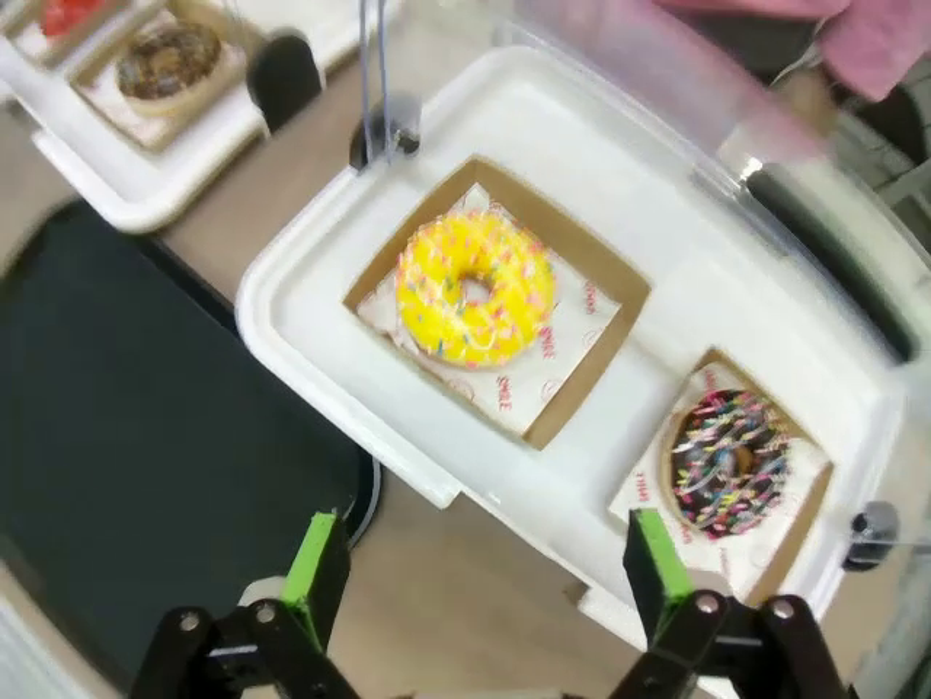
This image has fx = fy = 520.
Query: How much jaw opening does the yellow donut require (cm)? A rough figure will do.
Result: 9 cm
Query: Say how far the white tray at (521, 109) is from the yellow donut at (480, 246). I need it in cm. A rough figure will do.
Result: 14 cm
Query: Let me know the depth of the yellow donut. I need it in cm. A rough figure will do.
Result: 30 cm
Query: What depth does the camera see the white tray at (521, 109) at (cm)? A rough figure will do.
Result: 36 cm
